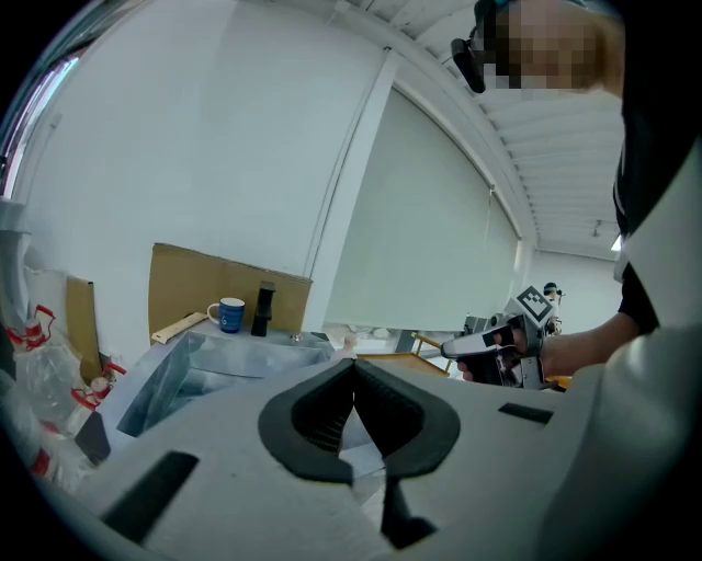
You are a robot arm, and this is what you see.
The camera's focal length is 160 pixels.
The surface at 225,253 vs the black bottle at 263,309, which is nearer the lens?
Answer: The black bottle at 263,309.
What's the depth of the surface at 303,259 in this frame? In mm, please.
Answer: 626 mm.
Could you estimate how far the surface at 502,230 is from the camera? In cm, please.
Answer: 198.1 cm.
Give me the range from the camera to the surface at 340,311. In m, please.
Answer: 0.953 m.
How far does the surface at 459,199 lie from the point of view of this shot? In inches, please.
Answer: 52.1 in.
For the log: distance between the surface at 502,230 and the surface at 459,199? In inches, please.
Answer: 58.5 in.
